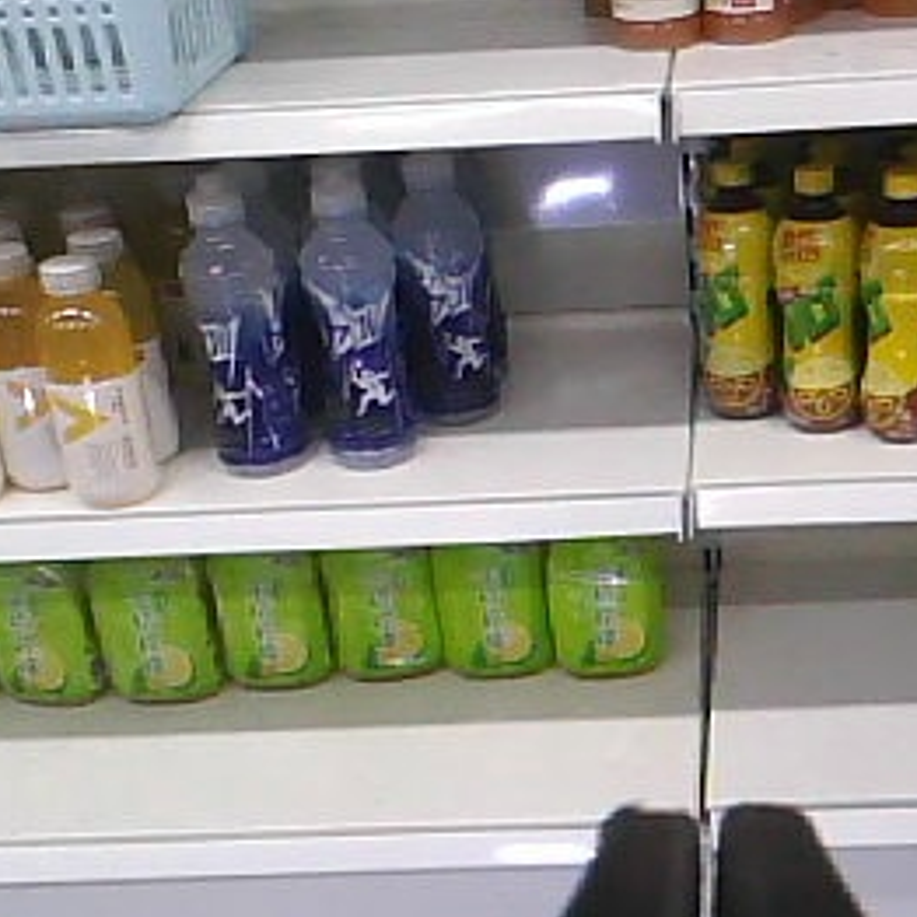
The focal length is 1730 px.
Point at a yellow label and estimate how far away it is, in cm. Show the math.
Pixel: (729, 239)
Edges: (731, 213), (741, 377)
Size in pixels = √((741 - 731)² + (377 - 213)²) = 164 px
Actual size ≈ 13.1 cm
Depth = focal length × actual size / size in pixels = 1730 × 13.1 / 164 = 138.2 cm
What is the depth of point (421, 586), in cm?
149.7
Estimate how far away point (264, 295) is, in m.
1.289
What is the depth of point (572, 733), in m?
1.456
